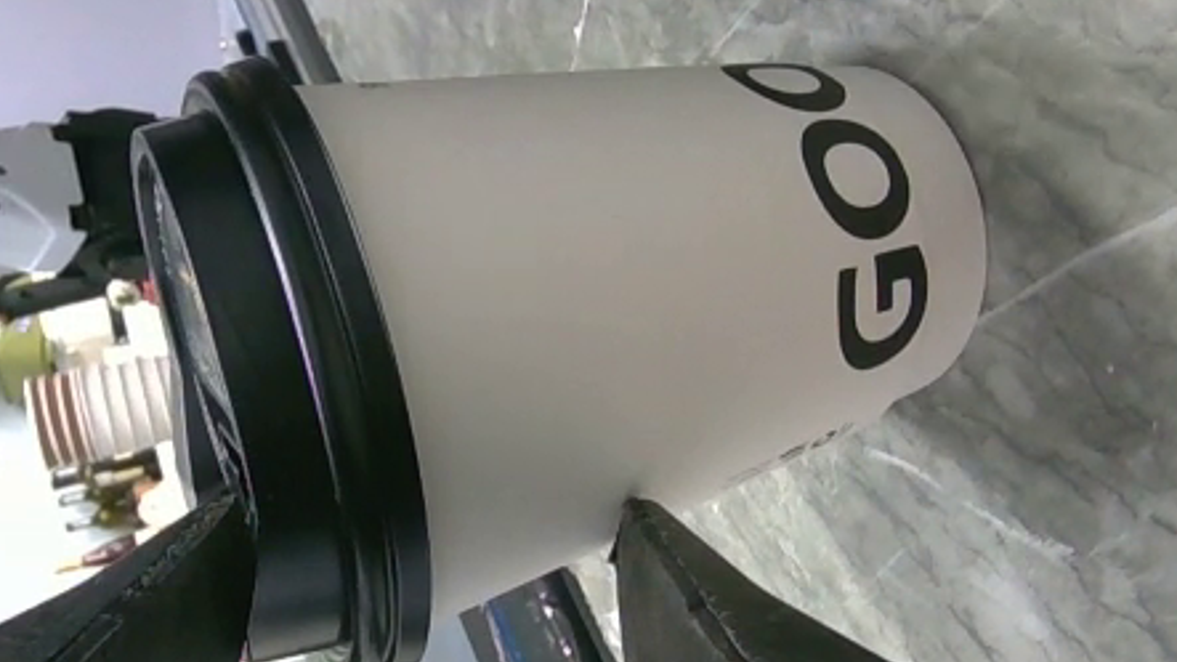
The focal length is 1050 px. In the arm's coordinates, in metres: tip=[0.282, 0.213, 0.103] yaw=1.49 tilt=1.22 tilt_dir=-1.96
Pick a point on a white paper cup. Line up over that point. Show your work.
White paper cup: pixel (665, 264)
Spot straight below the gripper: (865, 411)
Error right in the image ≈ 0.004 m
Error up in the image ≈ 0.036 m
Image right, in the arm's axes = (cos(yaw), sin(yaw)) = (cos(1.49), sin(1.49)) = (0.081, 0.997)
Image up, in the arm's axes = (-sin(yaw), cos(yaw)) = (-0.997, 0.081)
Move = error right × image right + error up × image up = 0.004 × (0.081, 0.997) + 0.036 × (-0.997, 0.081) = (-0.036, 0.007) m
New position = tip + move = (0.282, 0.213) + (-0.036, 0.007) = (0.246, 0.220) m
Distance to move = √((-0.036)² + 0.007²) = 0.037 m
Lined up already (within 0.02 m)? 0.037 ≥ 0.02, so no
